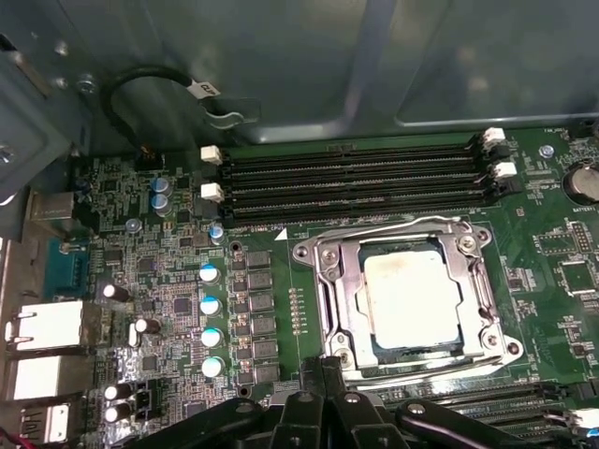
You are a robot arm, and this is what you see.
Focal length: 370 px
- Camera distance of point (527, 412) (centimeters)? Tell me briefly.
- Estimated at 16.3 centimeters.
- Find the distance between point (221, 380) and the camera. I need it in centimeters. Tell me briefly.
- Its depth is about 16.5 centimeters.
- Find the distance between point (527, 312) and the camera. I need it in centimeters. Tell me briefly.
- The camera is 18.2 centimeters from point (527, 312).
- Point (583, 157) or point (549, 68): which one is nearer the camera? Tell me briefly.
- Pretty sure it's point (549, 68).
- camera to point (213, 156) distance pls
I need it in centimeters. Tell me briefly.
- Around 18.0 centimeters.
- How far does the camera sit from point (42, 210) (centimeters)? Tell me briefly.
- Close to 15.9 centimeters.
